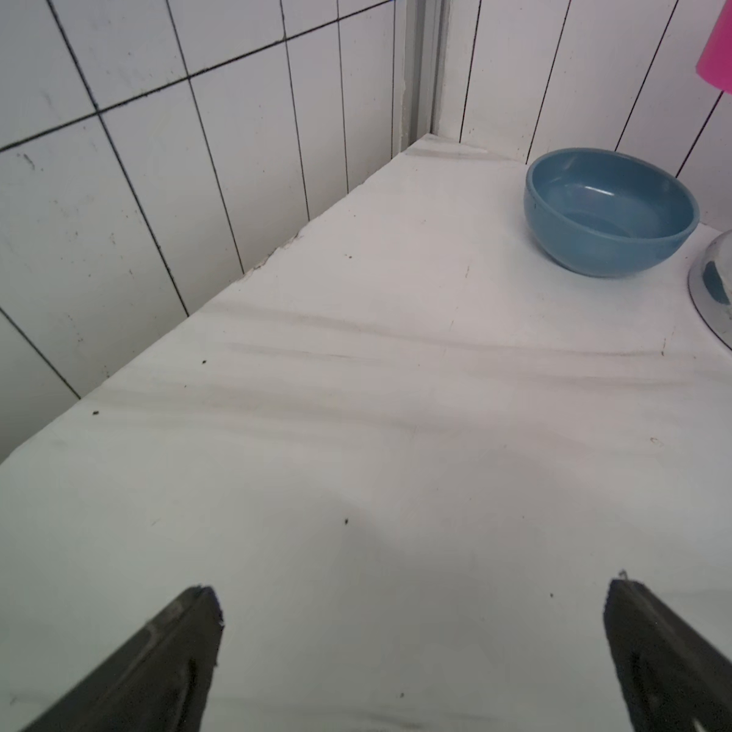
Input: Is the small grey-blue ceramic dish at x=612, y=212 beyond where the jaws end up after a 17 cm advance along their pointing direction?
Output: yep
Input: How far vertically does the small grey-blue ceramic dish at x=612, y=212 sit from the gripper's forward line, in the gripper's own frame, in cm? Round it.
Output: up: 4 cm
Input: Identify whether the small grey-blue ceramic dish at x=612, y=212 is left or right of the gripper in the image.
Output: right
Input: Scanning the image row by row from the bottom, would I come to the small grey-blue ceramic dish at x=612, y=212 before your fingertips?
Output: nope
